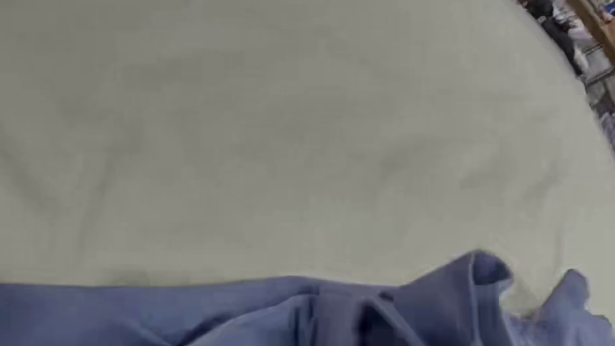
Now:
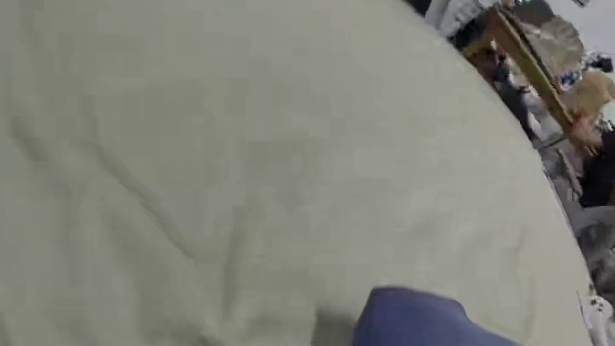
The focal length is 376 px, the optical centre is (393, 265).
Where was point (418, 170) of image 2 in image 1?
[406, 85]
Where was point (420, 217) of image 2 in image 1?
[401, 140]
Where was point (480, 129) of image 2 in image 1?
[506, 49]
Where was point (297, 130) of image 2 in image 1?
[220, 44]
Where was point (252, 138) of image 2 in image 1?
[151, 61]
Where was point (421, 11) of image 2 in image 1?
out of view
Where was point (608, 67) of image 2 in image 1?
out of view
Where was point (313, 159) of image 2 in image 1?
[237, 75]
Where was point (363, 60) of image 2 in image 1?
out of view
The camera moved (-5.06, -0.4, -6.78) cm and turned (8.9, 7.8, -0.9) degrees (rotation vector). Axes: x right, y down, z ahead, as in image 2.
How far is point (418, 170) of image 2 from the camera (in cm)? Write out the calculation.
Same point in image 1: (406, 85)
Lens distortion: too large to triangulate
Depth by eye ≈ 35.9 cm
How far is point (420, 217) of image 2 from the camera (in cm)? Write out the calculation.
Same point in image 1: (401, 140)
Lens distortion: small
With the camera's turn undone = (401, 140) rotated by (-8.9, -7.8, 0.9) degrees = (352, 201)
Shift in x = 352 − 420 = -68 px
Pixels from centre = 352 − 393 = -41 px
Depth = (focal length × move right − pixels from centre × move ahead) ÷ shift = (376 × (-5.06) − (-41) × (-6.78)) ÷ (-68) = (-1902.56 − 277.98) ÷ (-68) = -2180.54 ÷ (-68) = 32.1 cm
